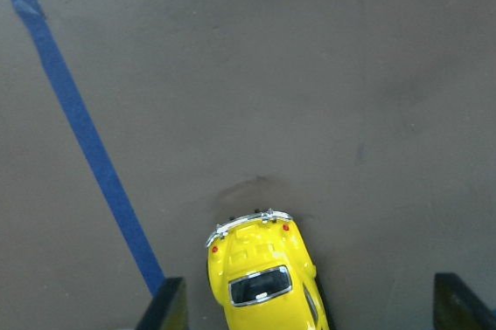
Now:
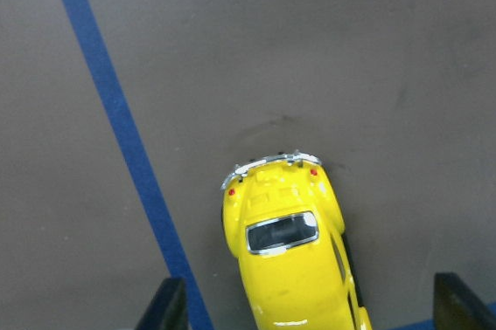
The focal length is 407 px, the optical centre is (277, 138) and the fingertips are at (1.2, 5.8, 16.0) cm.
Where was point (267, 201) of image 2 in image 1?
[246, 257]
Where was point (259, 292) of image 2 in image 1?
out of view
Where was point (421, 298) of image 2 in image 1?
[387, 324]
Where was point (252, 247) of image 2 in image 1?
[235, 300]
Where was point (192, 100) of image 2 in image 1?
[175, 167]
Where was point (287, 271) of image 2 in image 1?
[266, 320]
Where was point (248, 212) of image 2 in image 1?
[229, 268]
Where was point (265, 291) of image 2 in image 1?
out of view
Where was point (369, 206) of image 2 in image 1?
[337, 249]
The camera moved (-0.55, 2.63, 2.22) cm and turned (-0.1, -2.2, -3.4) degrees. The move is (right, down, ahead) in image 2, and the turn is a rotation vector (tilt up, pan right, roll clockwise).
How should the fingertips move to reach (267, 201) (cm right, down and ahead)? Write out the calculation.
In image 1: (246, 257)
Lens distortion: small
Corrected for the turn = (246, 257) rotated by (0.1, 2.2, 3.4) degrees = (255, 254)
Parallax in y = 254 - 201 = 53 px
Pixels from centre = 254 - 138 = 116 px
Depth = (focal length * move down - pixels from centre * move ahead) / parallax = (407 * 2.63 - 116 * 2.22) / 53 = (1070.41 - 257.52) / 53 = 812.89 / 53 = 15.3 cm
Right of the camera = (x - centre x) * depth / focal length = (267 - 277) * 15.3 / 407 = -0.4 cm
Down from the camera = (y - centre y) * depth / focal length = (201 - 138) * 15.3 / 407 = 2.4 cm
From the fingertips = (right, down, depth) - fingertips = (-0.4, 2.4, 15.3) - (1.2, 5.8, 16.0) = (-1.6, -3.4, -0.7) cm
If I closed now, would that point be between the fingertips? no
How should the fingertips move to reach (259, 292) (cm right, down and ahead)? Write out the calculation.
In image 1: out of view, so can't triangulate
Depth: about 14.1 cm
Right of the camera = (x - centre x) * depth / focal length = (259 - 277) * 14.1 / 407 = -0.6 cm
Down from the camera = (y - centre y) * depth / focal length = (292 - 138) * 14.1 / 407 = 5.3 cm
From the fingertips = (right, down, depth) - fingertips = (-0.6, 5.3, 14.1) - (1.2, 5.8, 16.0) = (-1.8, -0.5, -1.9) cm
If I closed now, would that point be between the fingertips? yes
